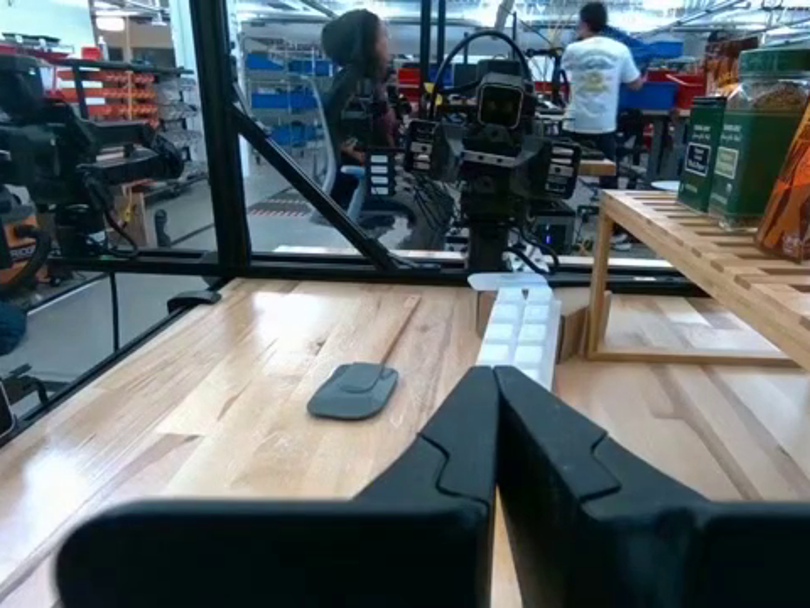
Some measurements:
Does the right half of the photo contain more or less of the jar at (x=768, y=98) than the left half? more
Would panning the wrist camera slightly right bring the jar at (x=768, y=98) nearer the image centre? yes
